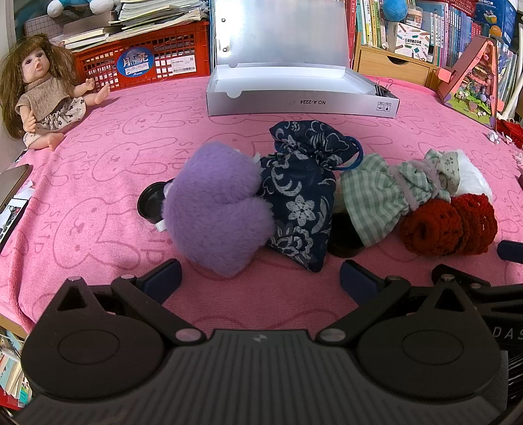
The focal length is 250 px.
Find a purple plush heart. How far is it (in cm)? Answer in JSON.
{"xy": [216, 222], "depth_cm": 13.4}
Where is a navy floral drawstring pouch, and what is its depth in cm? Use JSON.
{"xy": [298, 182], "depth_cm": 14.9}
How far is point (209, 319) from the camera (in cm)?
13.0
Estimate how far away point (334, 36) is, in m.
0.467
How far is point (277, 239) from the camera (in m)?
0.154
